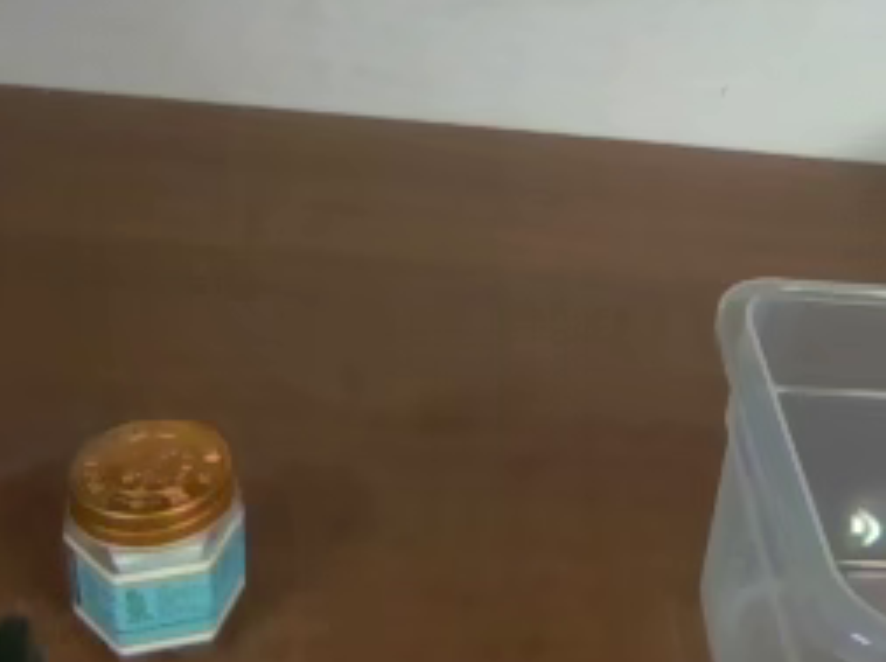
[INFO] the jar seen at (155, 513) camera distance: 27.5 centimeters
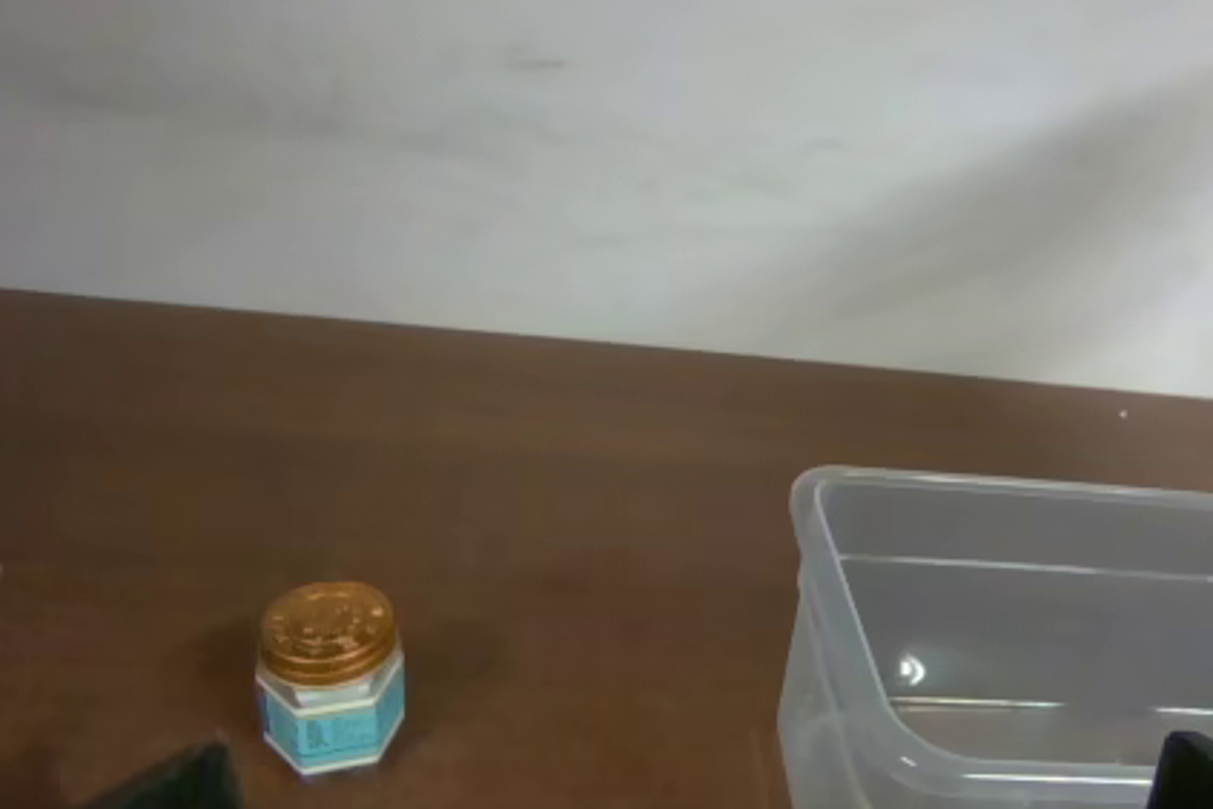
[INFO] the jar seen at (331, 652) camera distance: 27.6 centimeters
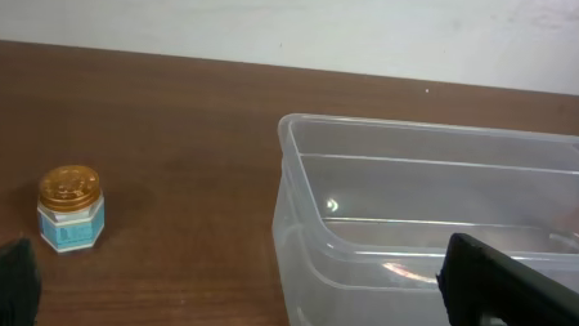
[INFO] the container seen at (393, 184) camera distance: 35.2 centimeters
